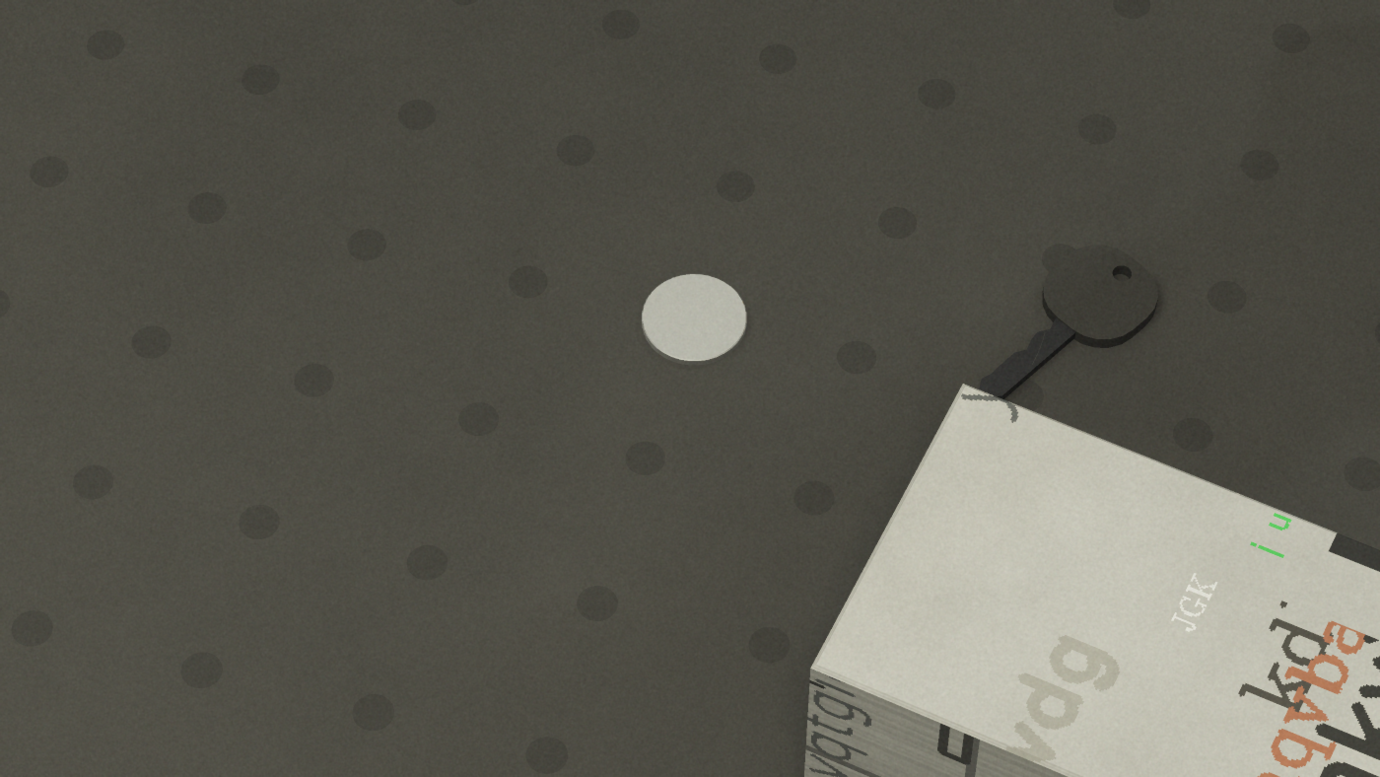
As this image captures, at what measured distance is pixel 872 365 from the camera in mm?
860

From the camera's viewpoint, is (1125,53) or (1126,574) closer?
(1126,574)

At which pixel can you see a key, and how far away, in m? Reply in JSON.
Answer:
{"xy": [1082, 312], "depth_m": 0.863}

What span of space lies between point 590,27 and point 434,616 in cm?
15.1

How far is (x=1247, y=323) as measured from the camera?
86.6 centimetres

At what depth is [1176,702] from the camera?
0.739 metres

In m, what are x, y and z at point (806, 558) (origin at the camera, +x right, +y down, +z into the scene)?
(0.023, 0.034, 0.834)

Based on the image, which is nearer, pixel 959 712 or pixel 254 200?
pixel 959 712

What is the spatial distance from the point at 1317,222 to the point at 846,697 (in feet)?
0.632

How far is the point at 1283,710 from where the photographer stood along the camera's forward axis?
0.738 m

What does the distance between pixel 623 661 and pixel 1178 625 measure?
125mm

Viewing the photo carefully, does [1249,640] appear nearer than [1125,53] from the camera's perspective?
Yes

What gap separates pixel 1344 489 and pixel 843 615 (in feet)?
0.470

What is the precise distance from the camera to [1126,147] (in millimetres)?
891

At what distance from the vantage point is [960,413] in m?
0.772

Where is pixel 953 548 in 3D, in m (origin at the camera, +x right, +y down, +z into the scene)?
(0.048, 0.029, 0.756)

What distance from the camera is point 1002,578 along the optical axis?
75.3 cm

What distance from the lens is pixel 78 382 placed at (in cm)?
85.7
